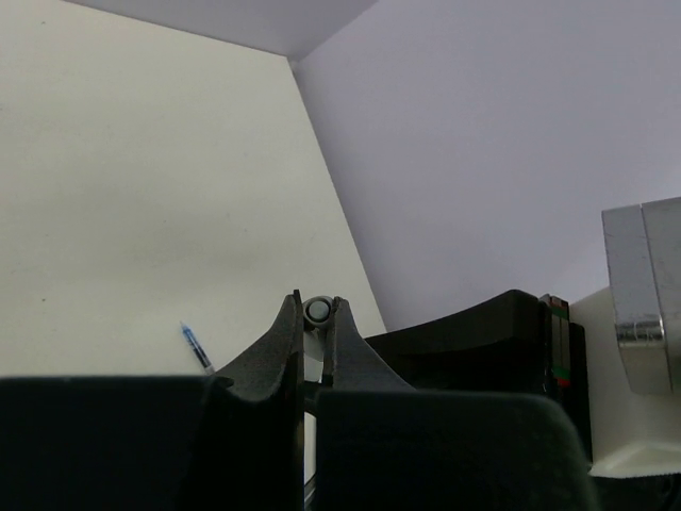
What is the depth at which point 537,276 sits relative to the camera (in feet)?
2.339

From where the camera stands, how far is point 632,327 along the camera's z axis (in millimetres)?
95

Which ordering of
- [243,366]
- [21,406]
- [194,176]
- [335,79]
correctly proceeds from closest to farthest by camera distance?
[21,406] < [243,366] < [194,176] < [335,79]

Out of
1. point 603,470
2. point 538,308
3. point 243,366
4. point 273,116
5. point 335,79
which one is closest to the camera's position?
point 243,366

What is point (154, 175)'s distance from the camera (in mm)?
533

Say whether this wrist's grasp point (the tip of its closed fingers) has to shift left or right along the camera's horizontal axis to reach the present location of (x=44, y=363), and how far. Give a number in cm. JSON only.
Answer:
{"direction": "left", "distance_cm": 27.3}

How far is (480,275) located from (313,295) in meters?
0.311

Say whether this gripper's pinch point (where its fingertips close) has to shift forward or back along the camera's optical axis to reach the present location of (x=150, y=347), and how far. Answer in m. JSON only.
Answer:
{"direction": "forward", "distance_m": 0.322}

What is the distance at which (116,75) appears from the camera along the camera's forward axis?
0.527 m

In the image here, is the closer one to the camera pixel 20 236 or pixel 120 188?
pixel 20 236

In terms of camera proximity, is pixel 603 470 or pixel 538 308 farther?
pixel 538 308

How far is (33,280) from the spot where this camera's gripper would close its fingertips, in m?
0.385

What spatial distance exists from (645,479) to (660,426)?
2.58 inches

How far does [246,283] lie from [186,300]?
10.0 centimetres

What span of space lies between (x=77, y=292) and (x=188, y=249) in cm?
14.6

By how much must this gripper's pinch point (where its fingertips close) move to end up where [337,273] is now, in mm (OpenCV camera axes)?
(4, 10, 629)

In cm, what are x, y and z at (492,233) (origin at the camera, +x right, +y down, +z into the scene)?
(27.2, -4.4, 73.7)

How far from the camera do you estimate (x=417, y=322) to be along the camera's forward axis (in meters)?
0.858

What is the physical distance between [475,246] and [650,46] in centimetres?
37.7

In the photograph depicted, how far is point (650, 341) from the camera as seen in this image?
0.093 meters

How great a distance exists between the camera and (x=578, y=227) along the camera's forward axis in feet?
2.174

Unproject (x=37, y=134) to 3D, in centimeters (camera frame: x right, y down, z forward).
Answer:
(-32.1, -13.2, 43.9)

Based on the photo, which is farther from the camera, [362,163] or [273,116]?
[362,163]

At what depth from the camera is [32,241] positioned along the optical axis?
0.409m

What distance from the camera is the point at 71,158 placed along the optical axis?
18.08 inches

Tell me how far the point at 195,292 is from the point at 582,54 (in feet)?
2.131

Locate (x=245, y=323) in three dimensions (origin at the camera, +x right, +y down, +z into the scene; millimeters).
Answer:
(-131, 91, 584)
